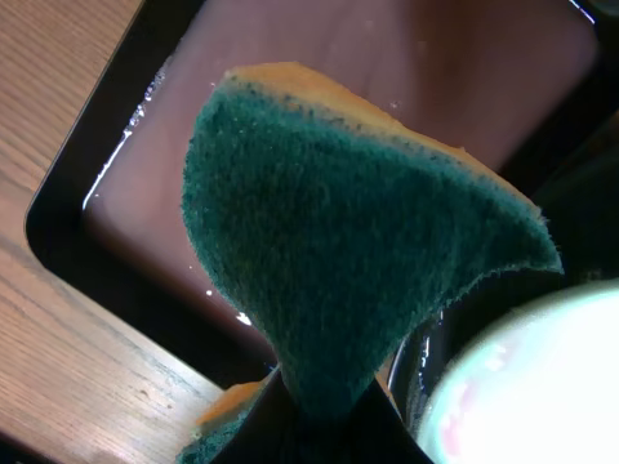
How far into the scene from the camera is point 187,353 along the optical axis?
0.788 ft

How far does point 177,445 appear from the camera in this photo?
309 millimetres

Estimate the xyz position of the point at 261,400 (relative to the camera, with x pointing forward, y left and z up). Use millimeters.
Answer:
(72, 8, -29)

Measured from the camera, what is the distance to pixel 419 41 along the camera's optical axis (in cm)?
20.6

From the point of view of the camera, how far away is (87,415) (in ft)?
1.014

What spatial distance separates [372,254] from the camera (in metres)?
0.067

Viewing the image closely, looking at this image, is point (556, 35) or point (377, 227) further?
point (556, 35)

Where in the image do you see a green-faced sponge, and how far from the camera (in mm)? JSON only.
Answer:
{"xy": [346, 245], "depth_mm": 67}

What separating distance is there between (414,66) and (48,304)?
0.895 feet

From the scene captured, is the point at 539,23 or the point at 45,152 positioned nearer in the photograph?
the point at 539,23

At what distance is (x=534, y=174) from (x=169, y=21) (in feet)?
0.631

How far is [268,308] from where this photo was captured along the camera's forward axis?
0.235ft

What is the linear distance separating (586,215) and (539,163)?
4.5cm

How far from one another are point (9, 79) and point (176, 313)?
0.162 metres

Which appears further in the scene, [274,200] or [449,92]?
[449,92]

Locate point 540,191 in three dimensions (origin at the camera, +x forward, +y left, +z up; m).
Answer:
(0.215, -0.122, 0.021)

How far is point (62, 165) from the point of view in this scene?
0.681 feet

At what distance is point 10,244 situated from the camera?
271mm
